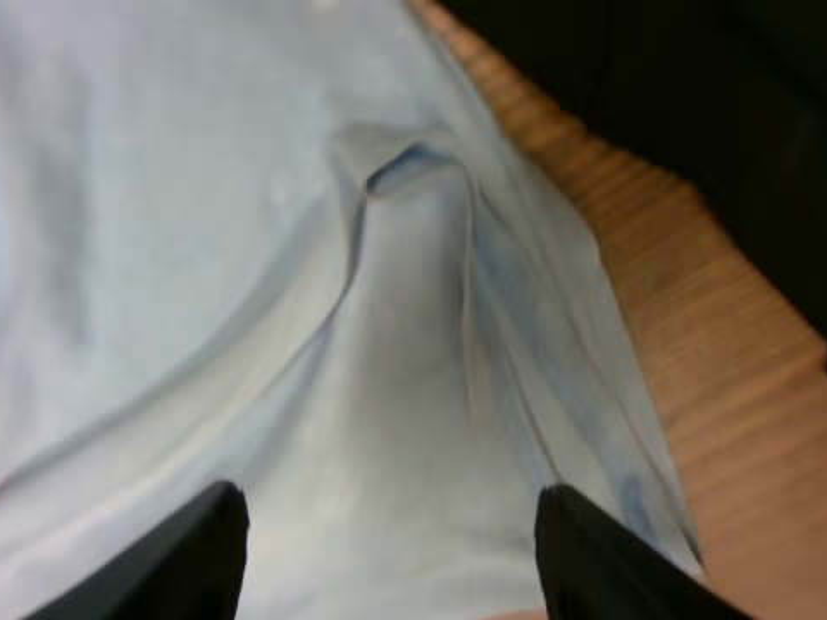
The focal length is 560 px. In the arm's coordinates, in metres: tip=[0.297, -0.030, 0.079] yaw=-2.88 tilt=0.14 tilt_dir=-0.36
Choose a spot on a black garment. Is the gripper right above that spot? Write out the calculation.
Black garment: pixel (776, 95)
Going straight down, the gripper lands at: (423, 322)
Offset right in the image ≈ 0.087 m
Offset up in the image ≈ 0.068 m
Image right, in the arm's axes = (cos(yaw), sin(yaw)) = (cos(-2.88), sin(-2.88)) = (-0.966, -0.259)
Image up, in the arm's axes = (-sin(yaw), cos(yaw)) = (0.259, -0.966)
Move = offset right × image right + offset up × image up = 0.087 × (-0.966, -0.259) + 0.068 × (0.259, -0.966) = (-0.066, -0.088) m
Goal = tip + move = (0.297, -0.030) + (-0.066, -0.088) = (0.231, -0.118) m
Distance to move = √((-0.066)² + (-0.088)²) = 0.110 m
Lined up (within 0.02 m)? 0.110 ≥ 0.02, so no
